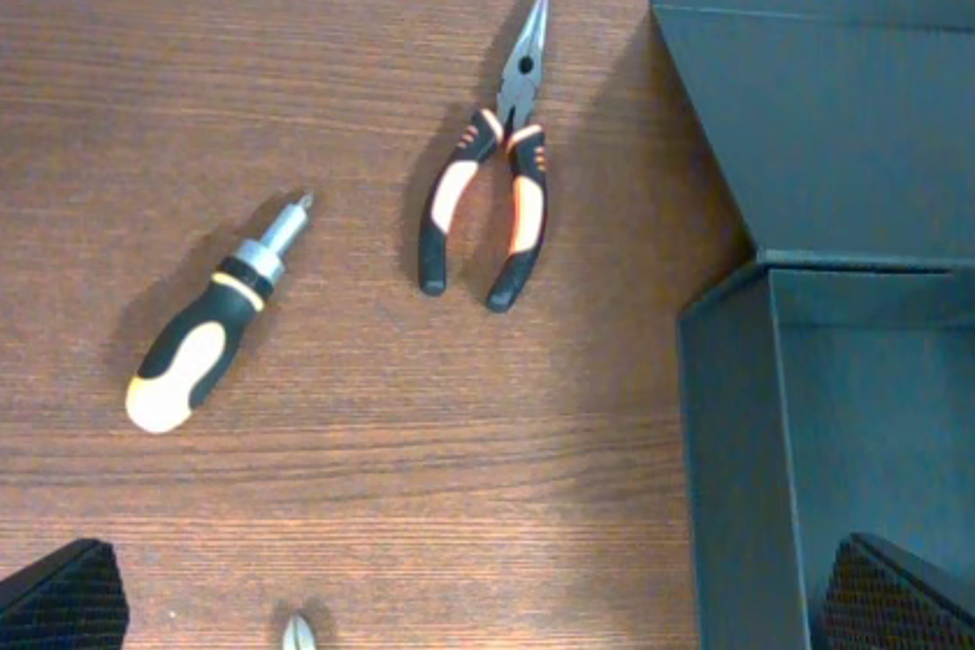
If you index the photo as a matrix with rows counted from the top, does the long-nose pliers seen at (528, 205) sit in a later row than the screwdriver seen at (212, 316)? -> No
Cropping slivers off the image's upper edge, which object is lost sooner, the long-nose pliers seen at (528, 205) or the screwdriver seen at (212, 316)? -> The long-nose pliers
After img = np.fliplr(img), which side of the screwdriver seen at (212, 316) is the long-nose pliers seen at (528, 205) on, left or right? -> Left
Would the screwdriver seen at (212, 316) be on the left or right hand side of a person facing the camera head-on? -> Right
